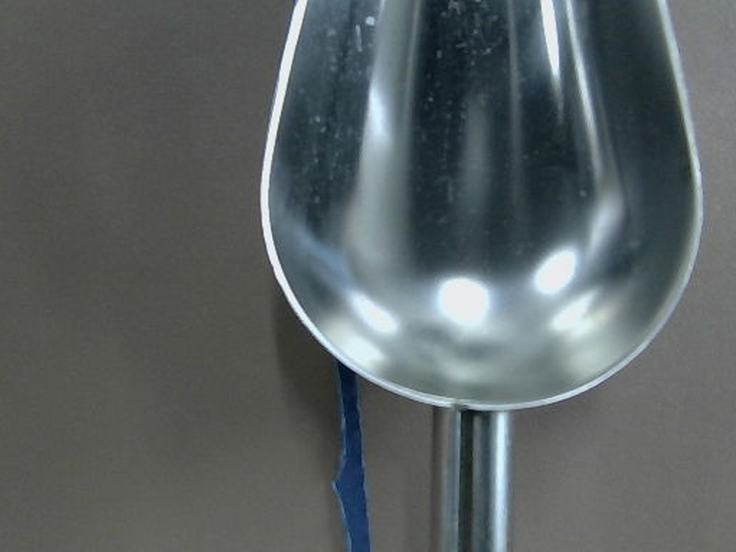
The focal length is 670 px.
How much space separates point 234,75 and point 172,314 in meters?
0.071

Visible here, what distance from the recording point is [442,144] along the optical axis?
17.6 centimetres

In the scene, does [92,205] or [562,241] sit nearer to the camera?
[562,241]

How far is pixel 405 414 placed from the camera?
0.195m

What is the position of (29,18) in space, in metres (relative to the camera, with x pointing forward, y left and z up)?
(0.192, 0.096, 0.073)

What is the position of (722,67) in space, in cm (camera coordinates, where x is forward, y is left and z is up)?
(18.9, -10.0, 5.9)

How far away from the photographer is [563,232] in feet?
0.568

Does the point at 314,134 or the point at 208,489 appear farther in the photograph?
the point at 208,489

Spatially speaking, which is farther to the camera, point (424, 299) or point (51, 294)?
point (51, 294)

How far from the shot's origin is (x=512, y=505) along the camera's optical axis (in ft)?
0.622

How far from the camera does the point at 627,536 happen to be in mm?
195

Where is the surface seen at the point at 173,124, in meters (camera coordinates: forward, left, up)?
(0.193, 0.056, 0.043)

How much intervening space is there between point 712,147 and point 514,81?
0.062 metres

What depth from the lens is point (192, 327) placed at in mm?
196

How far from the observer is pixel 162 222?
0.637 feet

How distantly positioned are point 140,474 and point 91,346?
0.041 m

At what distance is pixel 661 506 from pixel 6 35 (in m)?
0.234

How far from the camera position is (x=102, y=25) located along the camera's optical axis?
0.192 meters

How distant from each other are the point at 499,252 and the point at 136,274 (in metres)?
0.104

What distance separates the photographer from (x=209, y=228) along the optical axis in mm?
194

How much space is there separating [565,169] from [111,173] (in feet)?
0.417
